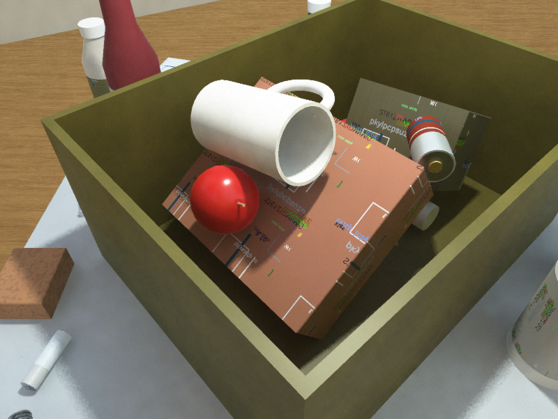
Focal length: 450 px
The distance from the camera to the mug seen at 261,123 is 33.2 centimeters.
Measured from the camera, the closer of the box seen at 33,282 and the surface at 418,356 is the surface at 418,356.
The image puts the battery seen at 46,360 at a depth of 37.9 centimeters.
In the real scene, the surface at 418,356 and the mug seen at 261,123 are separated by 21.9 centimeters, point to point.
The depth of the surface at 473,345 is 40.0 centimeters.
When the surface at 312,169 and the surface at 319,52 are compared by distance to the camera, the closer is the surface at 312,169.
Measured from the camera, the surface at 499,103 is 47.9 centimeters away.
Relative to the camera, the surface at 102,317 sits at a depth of 42.4 centimeters.
